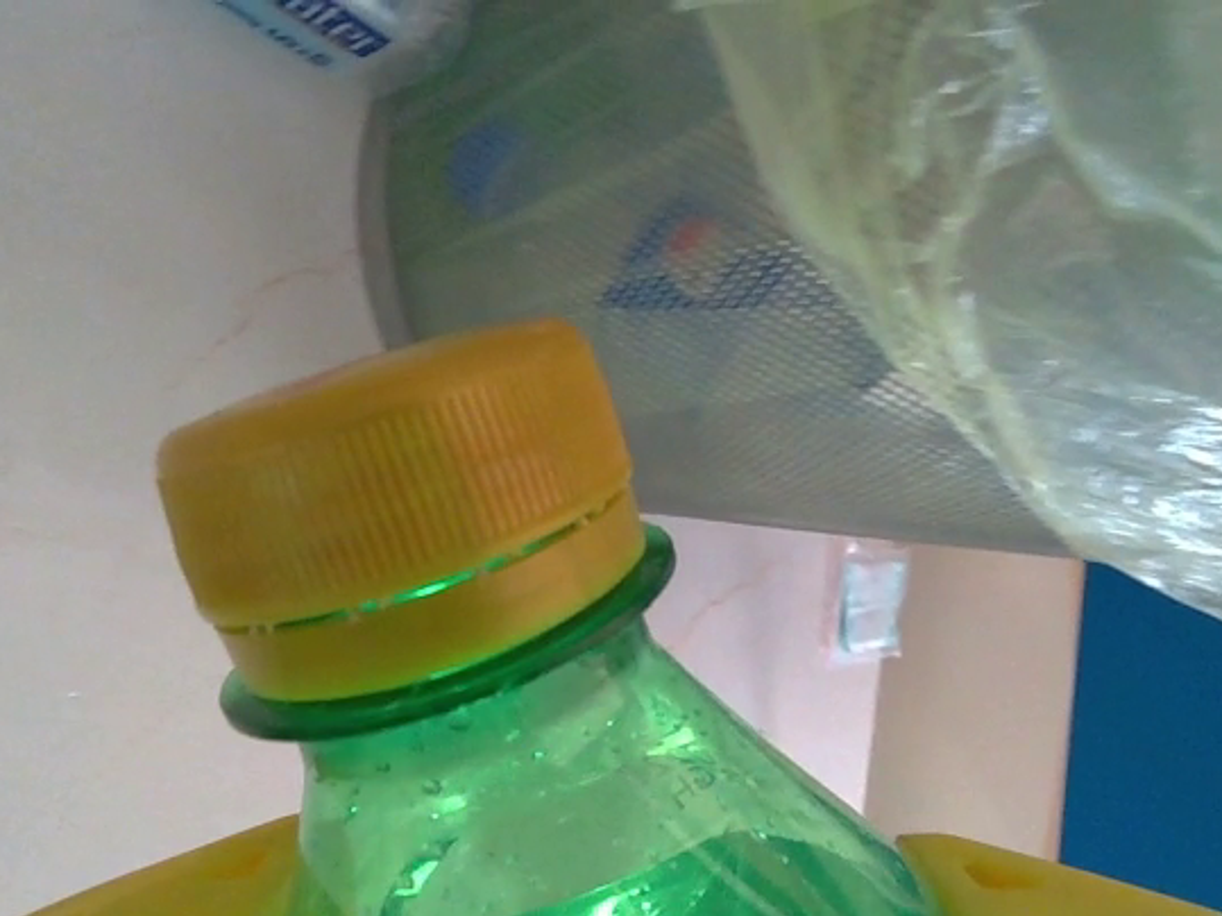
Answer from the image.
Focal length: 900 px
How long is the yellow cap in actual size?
3.8 cm
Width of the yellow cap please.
2.4 cm
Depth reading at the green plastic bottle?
7.2 cm
